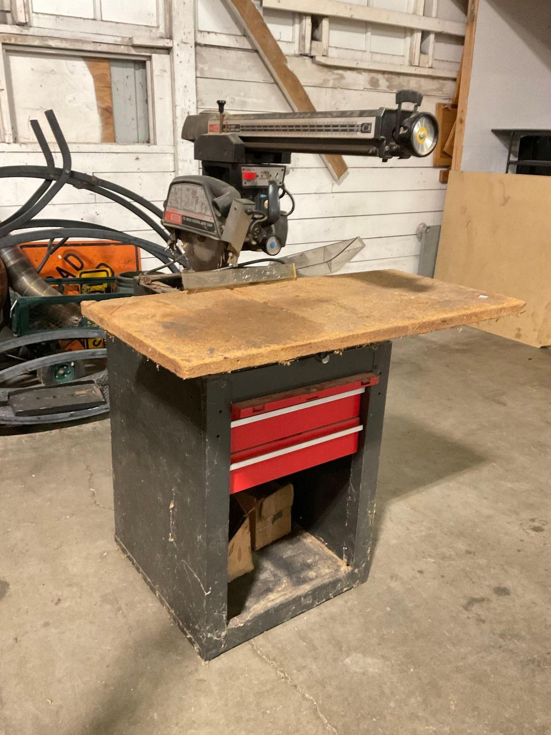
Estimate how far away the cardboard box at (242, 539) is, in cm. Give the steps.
Opposite edges: (234, 497), (234, 580)
Physical size ≈ 23.1 cm
Size in pixels = 580 − 497 = 83 px
Focal length ≈ 580 px
Depth = focal length × physical size ÷ size in pixels = 580 × 23.1 ÷ 83 = 161.4 cm
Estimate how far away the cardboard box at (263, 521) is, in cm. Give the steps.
Opposite edges: (256, 487), (275, 542)
Physical size ≈ 17.1 cm
Size in pixels = √((275 − 256)² + (542 − 487)²) = 58 px
Depth = focal length × physical size ÷ size in pixels = 580 × 17.1 ÷ 58 = 171.0 cm
